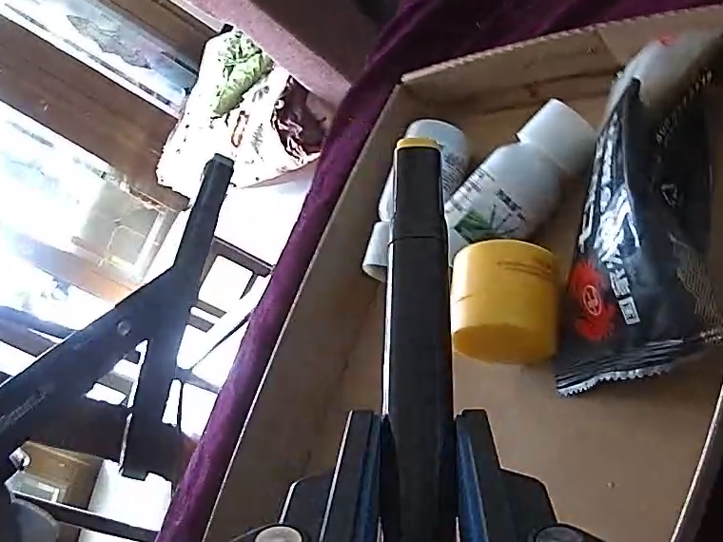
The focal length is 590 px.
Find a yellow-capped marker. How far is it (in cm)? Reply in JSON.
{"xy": [416, 325], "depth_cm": 11.8}
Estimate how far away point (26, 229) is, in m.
2.497
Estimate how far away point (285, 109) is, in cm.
150.8
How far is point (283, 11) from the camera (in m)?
1.177
